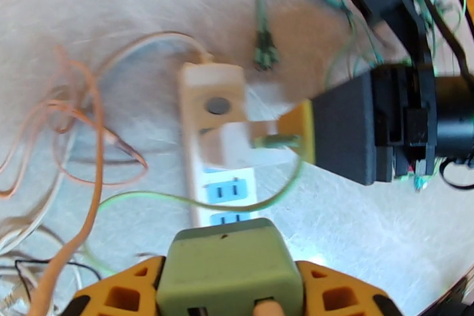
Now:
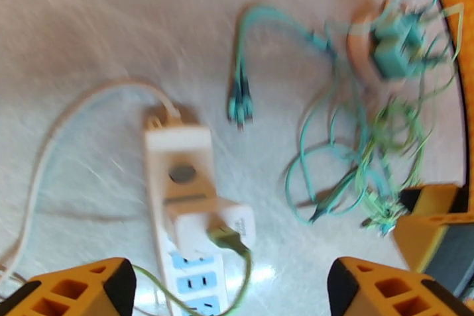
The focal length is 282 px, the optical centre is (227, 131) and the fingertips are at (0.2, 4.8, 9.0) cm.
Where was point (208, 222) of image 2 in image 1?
[251, 130]
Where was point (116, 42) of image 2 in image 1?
[149, 5]
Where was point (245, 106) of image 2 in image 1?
[270, 53]
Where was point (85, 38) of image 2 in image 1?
[122, 5]
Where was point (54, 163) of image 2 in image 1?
[92, 111]
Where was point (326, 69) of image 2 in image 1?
[343, 25]
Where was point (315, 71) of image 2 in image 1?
[333, 27]
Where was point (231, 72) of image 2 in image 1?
[255, 27]
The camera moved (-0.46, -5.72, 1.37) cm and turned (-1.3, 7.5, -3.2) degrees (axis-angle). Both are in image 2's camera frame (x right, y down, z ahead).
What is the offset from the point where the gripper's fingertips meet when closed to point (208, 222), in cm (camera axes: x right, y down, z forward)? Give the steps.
Match in image 1: (251, 130)
Lens distortion: small
Without the rotation = (251, 130) rotated by (1.3, -7.5, 3.2) degrees = (214, 124)
Parallax in y = 124 - 222 = -98 px
Pixels from centre = 124 - 131 = -7 px
Depth = (focal length * move down - pixels from centre * move ahead) / parallax = (282 * (-5.72) - (-7) * 1.37) / (-98) = (-1613.04 - (-9.59)) / (-98) = -1603.45 / (-98) = 16.4 cm
Right of the camera ~ -1.1 cm
Down from the camera ~ 5.5 cm
Offset = (right, down, depth) - fingertips = (-1.1, 5.5, 16.4) - (0.2, 4.8, 9.0) = (-1.3, 0.7, 7.4) cm
Between the fingers? no
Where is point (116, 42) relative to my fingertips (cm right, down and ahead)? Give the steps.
Match in image 1: (149, 5)
Lens distortion: too large to triangulate
Depth ~ 22.0 cm
Right of the camera ~ -9.6 cm
Down from the camera ~ -7.7 cm
Offset = (right, down, depth) - fingertips = (-9.6, -7.7, 22.0) - (0.2, 4.8, 9.0) = (-9.8, -12.5, 13.0) cm
Between the fingers? no
